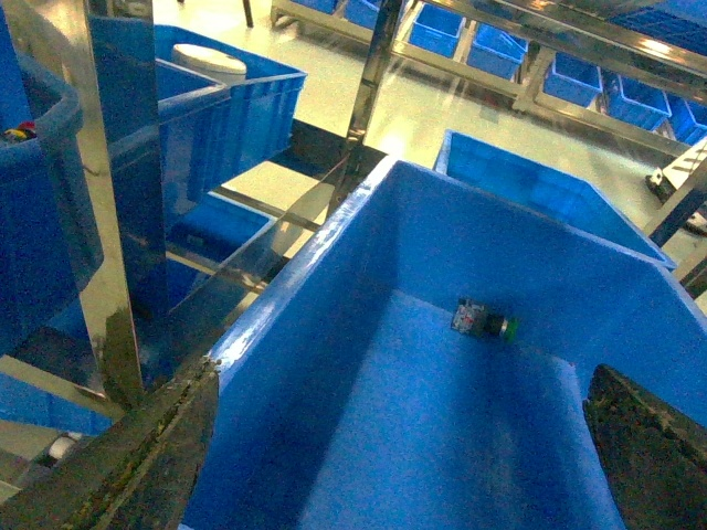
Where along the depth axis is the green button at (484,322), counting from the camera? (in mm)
Looks like 570 mm.
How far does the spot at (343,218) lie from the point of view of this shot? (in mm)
Estimated at 366 mm.
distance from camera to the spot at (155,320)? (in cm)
I'd say 32 cm.
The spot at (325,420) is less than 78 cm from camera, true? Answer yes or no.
yes
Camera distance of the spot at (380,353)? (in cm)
That's 49 cm.
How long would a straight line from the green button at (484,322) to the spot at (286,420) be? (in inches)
About 12 in, straight-line.
